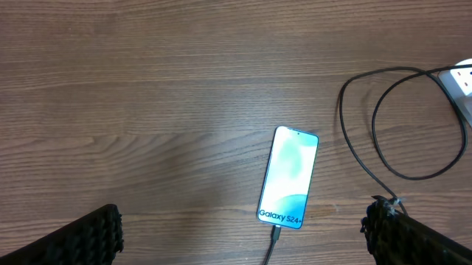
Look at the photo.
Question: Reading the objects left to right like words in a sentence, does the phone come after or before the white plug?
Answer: before

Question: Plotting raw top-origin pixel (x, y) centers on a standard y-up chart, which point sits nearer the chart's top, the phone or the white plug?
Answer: the phone

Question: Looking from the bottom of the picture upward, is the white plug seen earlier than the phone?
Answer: no

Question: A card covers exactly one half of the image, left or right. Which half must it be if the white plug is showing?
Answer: left

